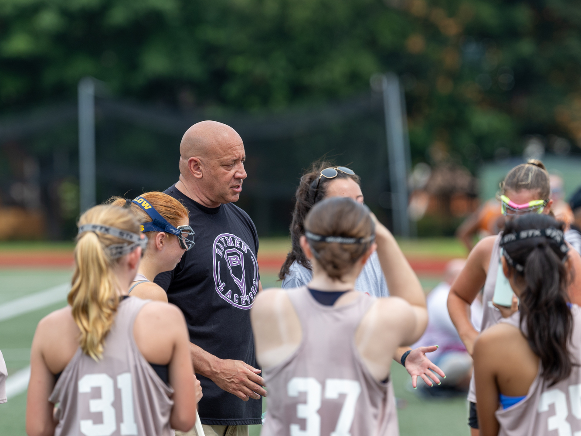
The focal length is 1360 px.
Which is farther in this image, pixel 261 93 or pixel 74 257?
pixel 261 93

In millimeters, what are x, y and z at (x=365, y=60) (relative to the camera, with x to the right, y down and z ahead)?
(2997, -6263, 53917)

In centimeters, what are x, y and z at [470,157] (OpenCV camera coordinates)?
(787, -265, 5918)

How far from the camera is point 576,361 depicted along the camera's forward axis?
451 cm

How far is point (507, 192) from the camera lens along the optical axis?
665cm

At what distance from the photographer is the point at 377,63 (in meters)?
55.8

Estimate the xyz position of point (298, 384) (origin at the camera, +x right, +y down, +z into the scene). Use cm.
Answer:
(3, 54, 438)

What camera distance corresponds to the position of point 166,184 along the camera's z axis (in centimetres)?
4252

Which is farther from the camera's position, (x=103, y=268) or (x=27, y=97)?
(x=27, y=97)

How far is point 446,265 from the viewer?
3370 cm

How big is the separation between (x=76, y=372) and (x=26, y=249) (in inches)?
1647

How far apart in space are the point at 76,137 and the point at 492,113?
20.8 meters

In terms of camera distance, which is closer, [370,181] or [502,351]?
[502,351]

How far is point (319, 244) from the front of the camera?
4438mm

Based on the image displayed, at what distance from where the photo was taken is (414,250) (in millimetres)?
38668

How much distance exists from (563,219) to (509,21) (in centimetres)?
5380

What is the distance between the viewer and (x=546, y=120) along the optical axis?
196 ft

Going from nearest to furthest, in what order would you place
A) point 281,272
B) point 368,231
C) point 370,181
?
1. point 368,231
2. point 281,272
3. point 370,181

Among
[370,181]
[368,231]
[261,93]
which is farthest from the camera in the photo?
[261,93]

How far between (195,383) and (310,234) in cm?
121

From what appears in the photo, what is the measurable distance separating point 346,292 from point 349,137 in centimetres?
3817

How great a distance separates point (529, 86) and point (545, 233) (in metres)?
58.2

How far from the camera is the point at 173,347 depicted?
454 cm
